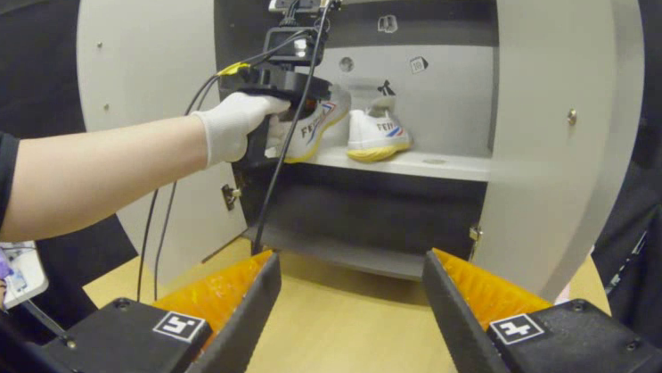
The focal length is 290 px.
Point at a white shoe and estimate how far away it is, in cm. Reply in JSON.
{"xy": [378, 136], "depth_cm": 37.9}
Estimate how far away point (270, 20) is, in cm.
56.1
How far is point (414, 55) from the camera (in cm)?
55.6
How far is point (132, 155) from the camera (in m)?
0.179
